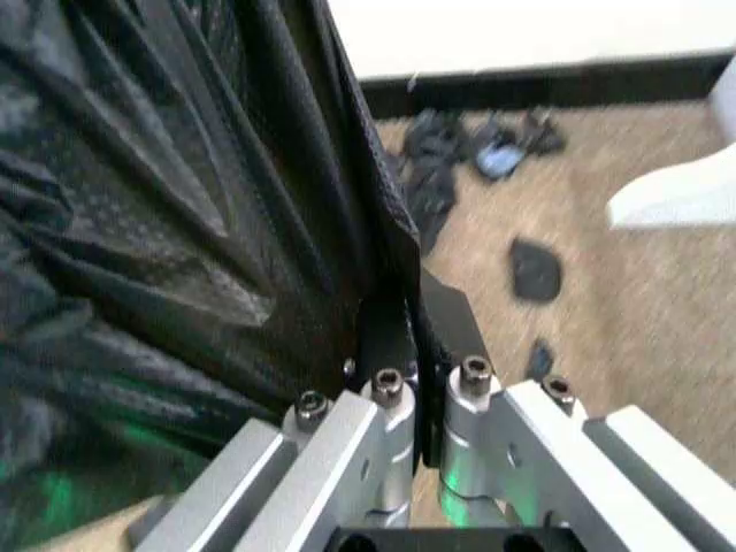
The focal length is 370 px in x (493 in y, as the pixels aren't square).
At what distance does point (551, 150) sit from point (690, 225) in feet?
0.587

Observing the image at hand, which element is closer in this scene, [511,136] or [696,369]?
[696,369]

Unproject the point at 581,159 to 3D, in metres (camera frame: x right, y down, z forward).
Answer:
(0.302, -0.123, 0.513)

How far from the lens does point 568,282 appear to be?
0.454 m

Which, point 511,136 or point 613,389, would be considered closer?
point 613,389

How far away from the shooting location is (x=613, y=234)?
46.9 centimetres

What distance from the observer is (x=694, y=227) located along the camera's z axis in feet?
1.498

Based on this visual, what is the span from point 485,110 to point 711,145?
288mm

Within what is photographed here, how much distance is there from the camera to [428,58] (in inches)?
19.12

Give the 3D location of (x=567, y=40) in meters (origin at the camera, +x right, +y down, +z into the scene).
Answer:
(0.250, -0.218, 0.452)

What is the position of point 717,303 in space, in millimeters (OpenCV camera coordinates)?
(403, 22, 419)

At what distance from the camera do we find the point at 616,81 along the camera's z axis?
1.611 ft

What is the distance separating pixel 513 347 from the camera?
1.421 ft

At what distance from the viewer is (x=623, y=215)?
18.28 inches

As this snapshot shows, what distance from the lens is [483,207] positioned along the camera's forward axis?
50.7cm

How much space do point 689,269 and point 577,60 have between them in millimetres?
234

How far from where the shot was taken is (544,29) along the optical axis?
0.444 metres

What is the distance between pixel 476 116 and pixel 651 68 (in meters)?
0.219

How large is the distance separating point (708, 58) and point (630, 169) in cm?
12.4

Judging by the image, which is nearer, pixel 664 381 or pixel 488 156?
pixel 664 381

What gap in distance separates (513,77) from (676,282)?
27.5 cm
